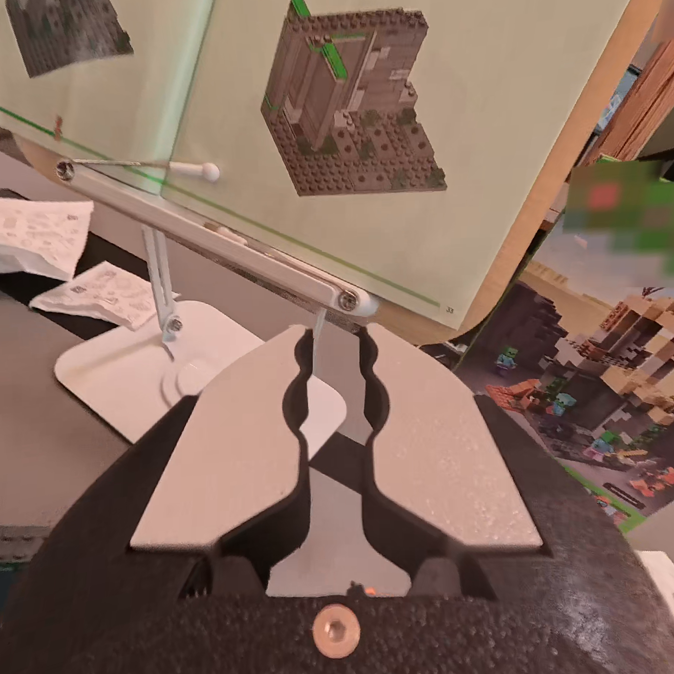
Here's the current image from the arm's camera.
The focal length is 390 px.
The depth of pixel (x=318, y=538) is 287 millimetres.
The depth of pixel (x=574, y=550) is 61 millimetres.
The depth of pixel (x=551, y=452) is 333 millimetres.
